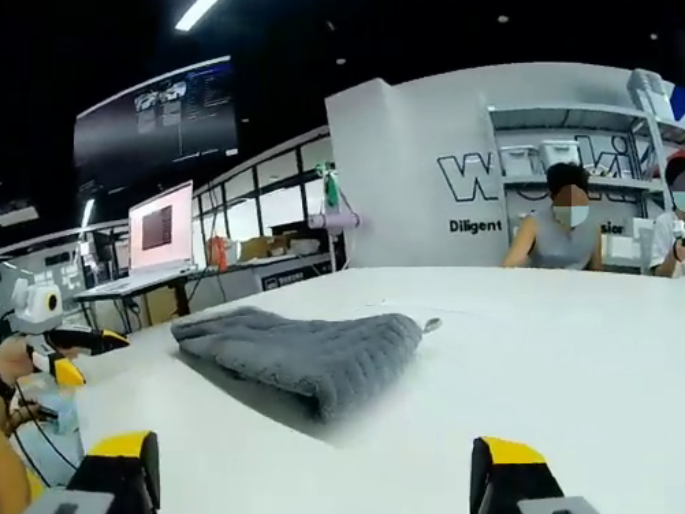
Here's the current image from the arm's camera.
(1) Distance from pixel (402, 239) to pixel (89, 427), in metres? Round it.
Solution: Straight line: 3.01 metres.
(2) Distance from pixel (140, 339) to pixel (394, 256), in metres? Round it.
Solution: Straight line: 2.75 metres.
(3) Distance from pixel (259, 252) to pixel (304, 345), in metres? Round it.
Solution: Straight line: 3.13 metres.
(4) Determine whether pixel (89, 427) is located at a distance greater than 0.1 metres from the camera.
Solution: yes
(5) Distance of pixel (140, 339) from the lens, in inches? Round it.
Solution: Looks like 22 inches.
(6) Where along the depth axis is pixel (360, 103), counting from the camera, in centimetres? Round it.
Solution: Around 302 centimetres.
